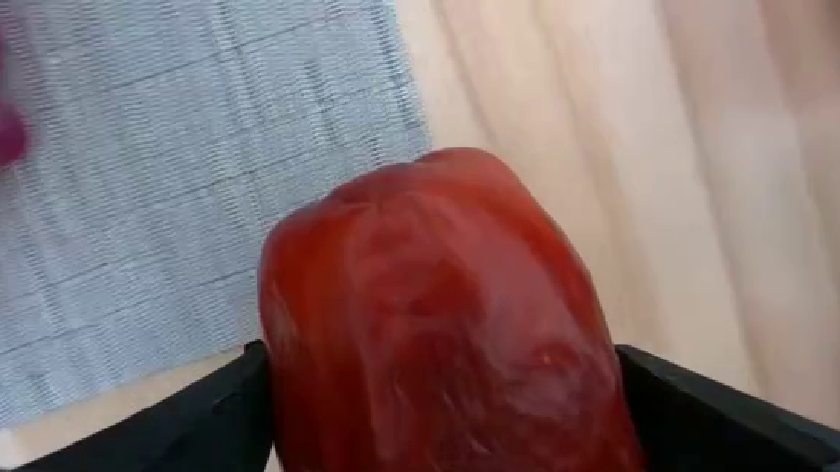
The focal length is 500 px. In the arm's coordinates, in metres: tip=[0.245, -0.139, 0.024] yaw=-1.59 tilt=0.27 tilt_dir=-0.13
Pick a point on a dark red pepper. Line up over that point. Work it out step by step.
Dark red pepper: at (439, 352)
Spot straight below the gripper: (451, 361)
Gap right in the image ≈ -0.006 m
Gap up in the image ≈ 0.010 m
Image right, in the arm's axes = (cos(yaw), sin(yaw)) = (cos(-1.59), sin(-1.59)) = (-0.019, -1.000)
Image up, in the arm's axes = (-sin(yaw), cos(yaw)) = (1.000, -0.019)
Move = gap right × image right + gap up × image up = -0.006 × (-0.019, -1.000) + 0.010 × (1.000, -0.019) = (0.010, 0.006) m
New position = tip + move = (0.245, -0.139) + (0.010, 0.006) = (0.255, -0.133) m
Length of the move = √(0.010² + 0.006²) = 0.012 m
Lined up before the move (within 0.02 m)? 0.012 < 0.02, so yes
